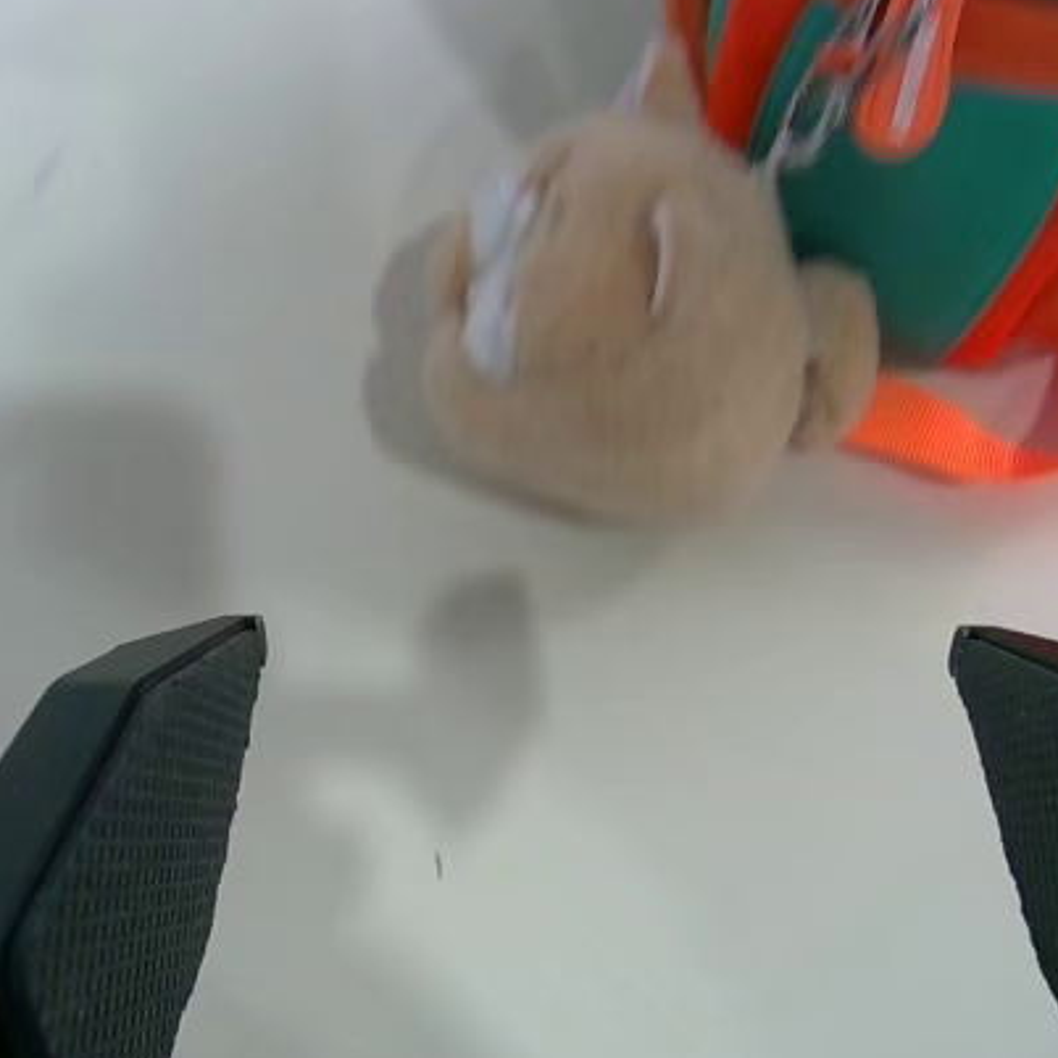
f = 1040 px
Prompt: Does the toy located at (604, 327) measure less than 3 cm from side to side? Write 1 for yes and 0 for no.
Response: 0

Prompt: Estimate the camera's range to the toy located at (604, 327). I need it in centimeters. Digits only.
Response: 16.6

